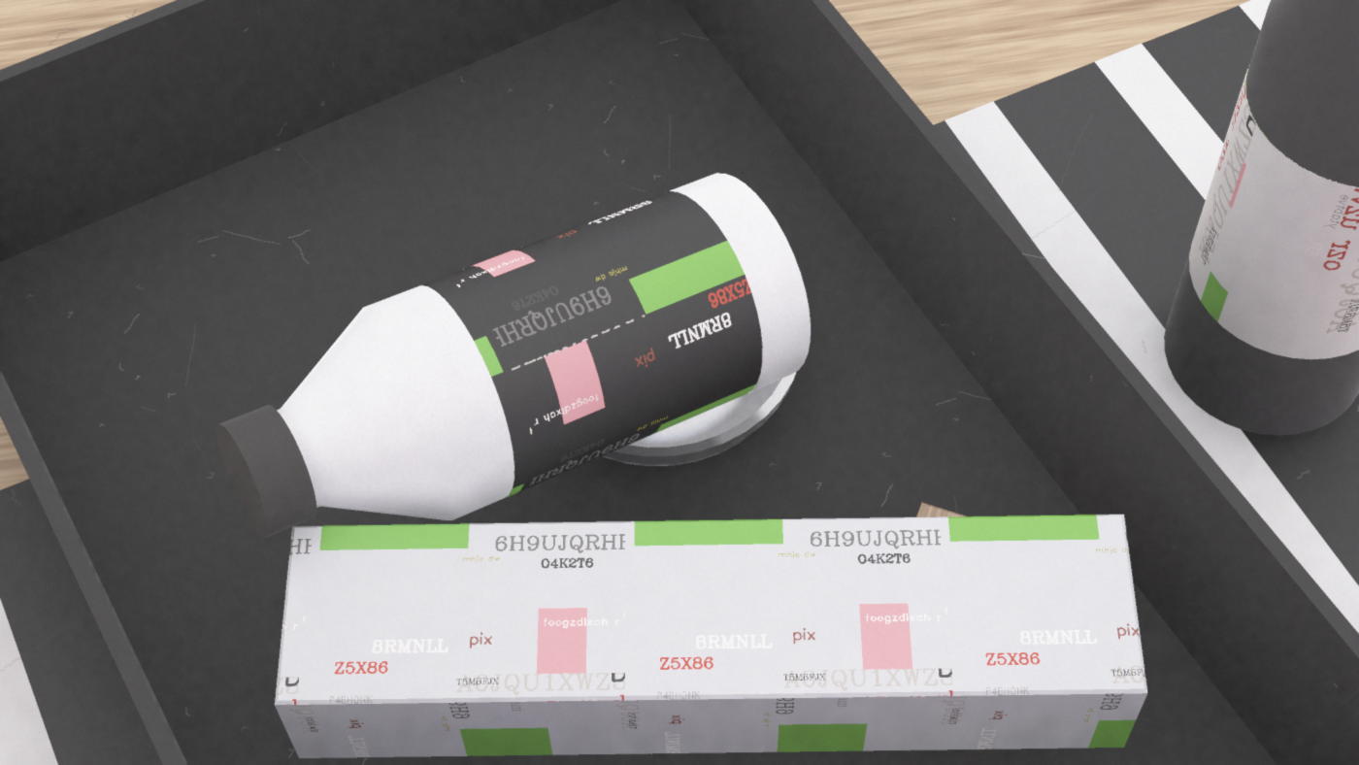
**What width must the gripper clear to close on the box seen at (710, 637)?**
5.7 centimeters.

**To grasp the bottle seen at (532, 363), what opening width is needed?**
5.7 centimeters.

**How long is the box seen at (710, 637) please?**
20.4 centimeters.

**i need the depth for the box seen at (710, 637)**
50.1 centimeters.

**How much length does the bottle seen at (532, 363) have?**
15.3 centimeters.

